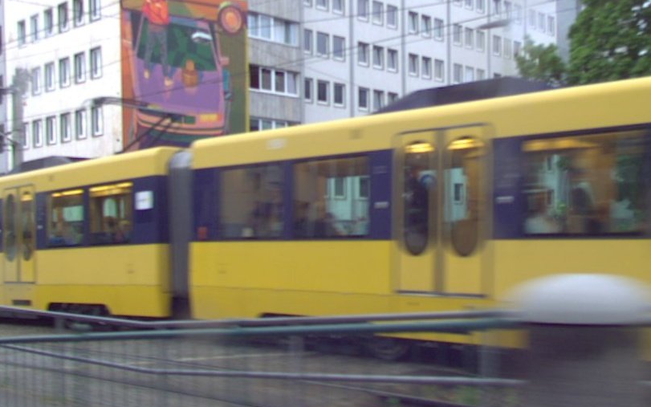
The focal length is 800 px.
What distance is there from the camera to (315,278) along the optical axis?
11.6 meters

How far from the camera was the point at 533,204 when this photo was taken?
9.37m

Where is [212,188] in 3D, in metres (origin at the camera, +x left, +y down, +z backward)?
(1.87, -0.23, -13.36)

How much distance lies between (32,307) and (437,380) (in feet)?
34.1

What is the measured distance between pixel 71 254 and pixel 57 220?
763 mm

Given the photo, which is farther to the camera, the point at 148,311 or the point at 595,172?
the point at 148,311

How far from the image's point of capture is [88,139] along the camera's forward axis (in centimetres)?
4042

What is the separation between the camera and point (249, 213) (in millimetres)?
13326

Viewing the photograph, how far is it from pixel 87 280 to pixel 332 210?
201 inches

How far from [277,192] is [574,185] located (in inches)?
243

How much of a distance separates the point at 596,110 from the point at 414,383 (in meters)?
3.89

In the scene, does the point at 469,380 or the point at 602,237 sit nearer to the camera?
the point at 602,237

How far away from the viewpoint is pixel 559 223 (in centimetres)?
928

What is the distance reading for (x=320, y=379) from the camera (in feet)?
34.8

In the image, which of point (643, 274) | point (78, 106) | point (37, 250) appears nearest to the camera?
point (643, 274)

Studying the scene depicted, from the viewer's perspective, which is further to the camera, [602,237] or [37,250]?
[37,250]

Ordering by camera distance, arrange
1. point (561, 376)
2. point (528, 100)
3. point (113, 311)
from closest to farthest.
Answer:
point (561, 376) < point (528, 100) < point (113, 311)

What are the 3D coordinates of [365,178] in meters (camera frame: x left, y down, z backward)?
(-0.71, -0.42, -14.16)

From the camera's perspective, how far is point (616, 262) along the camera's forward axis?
8625 millimetres

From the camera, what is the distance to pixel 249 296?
12.5 meters

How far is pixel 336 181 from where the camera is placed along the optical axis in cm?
1468

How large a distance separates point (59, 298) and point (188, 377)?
20.8 ft

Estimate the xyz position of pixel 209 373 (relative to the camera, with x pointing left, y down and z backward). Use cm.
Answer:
(167, 238, -1140)
